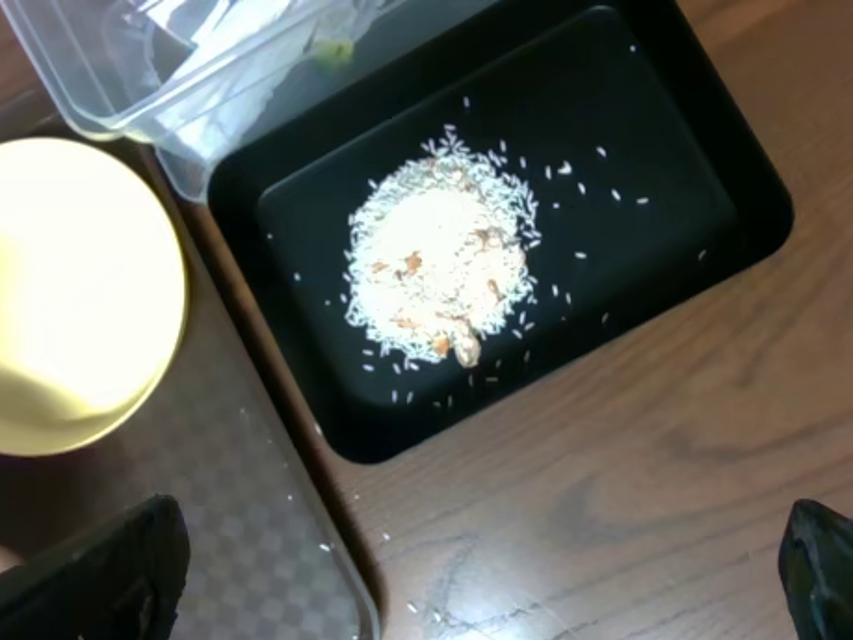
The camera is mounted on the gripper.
<question>to point at the black tray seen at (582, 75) how must the gripper move in left right and up down</question>
<answer>2.4 inches right; 2.4 inches up.</answer>
<question>Looking at the image, is the round yellow plate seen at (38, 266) situated on the gripper's left or right?</question>
<answer>Left.</answer>
<question>What is the remaining forward travel for the fingers to reach the round yellow plate?</question>
<answer>11.0 inches.</answer>
